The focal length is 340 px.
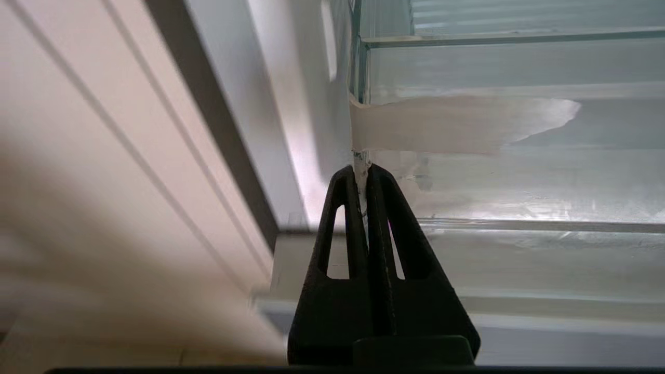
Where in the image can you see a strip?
(457, 124)

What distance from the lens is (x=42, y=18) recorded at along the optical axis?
0.175 meters

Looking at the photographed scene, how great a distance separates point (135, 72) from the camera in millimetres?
195

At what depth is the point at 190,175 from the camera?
10.38 inches

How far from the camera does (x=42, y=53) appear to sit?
188 mm

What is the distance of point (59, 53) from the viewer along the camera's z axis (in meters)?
0.188

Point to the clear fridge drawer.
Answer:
(519,177)
